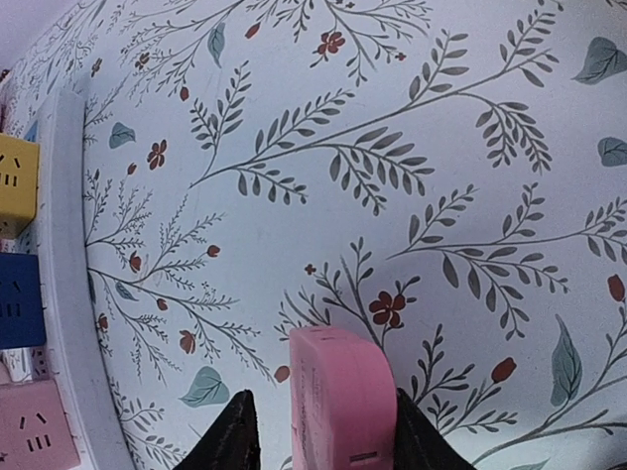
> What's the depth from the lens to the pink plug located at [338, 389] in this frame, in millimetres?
74 millimetres.
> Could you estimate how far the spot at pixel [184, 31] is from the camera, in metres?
0.173 metres.
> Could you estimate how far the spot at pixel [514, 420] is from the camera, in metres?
0.093 metres.
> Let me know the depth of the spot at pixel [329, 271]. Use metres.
0.125 metres.
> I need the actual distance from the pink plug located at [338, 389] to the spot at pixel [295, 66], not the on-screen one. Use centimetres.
12.9 centimetres.
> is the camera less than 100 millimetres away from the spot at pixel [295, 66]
No.
